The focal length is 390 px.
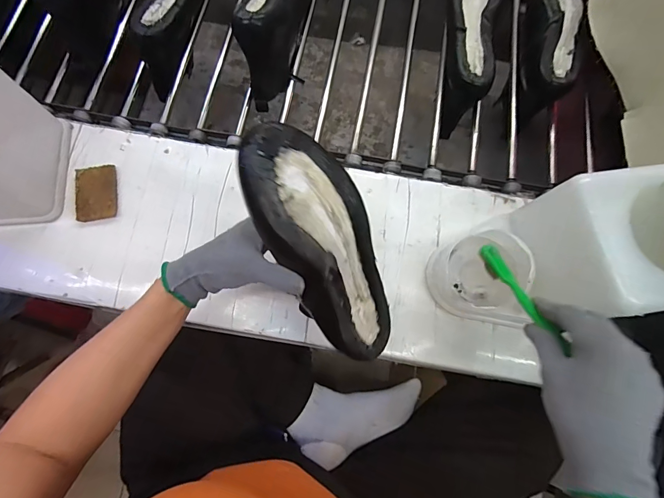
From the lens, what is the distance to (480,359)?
0.490 metres

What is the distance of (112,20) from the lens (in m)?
0.570

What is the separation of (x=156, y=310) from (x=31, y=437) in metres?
0.126

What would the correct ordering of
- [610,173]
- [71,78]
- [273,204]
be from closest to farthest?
[273,204] < [610,173] < [71,78]

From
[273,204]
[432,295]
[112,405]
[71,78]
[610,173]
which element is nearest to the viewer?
[273,204]

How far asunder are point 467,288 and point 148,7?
1.883 ft

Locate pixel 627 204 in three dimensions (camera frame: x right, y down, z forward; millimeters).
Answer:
(261, -41, 363)

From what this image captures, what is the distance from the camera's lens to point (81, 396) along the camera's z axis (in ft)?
1.031

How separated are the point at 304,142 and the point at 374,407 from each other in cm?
47.0

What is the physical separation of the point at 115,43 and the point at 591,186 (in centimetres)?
69.1

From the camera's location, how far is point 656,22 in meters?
0.496

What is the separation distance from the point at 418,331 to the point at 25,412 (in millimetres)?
395

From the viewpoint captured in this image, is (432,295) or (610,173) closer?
(610,173)

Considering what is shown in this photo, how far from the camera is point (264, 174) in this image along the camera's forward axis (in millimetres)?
282

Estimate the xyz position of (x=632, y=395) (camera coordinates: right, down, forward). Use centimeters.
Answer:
(20.8, 10.0, 29.3)

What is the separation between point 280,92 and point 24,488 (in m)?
0.531

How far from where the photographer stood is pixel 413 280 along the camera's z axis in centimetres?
49.5

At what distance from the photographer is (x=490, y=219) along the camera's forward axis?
51.6cm

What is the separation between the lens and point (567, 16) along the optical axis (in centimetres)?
58.6

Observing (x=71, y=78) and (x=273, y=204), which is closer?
(x=273, y=204)

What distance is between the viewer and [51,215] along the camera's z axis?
46.4cm

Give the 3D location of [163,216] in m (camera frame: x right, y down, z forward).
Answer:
(-0.219, -0.043, 0.484)

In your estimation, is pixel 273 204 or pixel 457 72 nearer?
pixel 273 204
